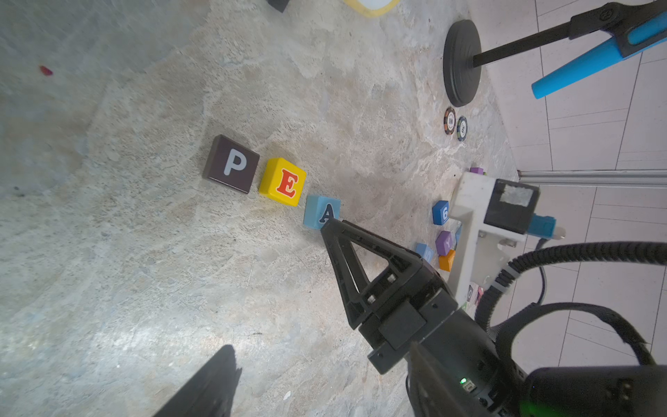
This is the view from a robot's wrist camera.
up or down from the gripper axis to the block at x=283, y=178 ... up
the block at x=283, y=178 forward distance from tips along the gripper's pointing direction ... 11.3 centimetres
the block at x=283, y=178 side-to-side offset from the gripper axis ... left by 3.2 centimetres
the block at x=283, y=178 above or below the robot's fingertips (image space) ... above
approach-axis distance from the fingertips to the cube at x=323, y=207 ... 13.2 centimetres
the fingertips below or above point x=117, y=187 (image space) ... below
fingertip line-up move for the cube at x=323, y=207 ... left by 0.1 centimetres, up by 0.0 centimetres
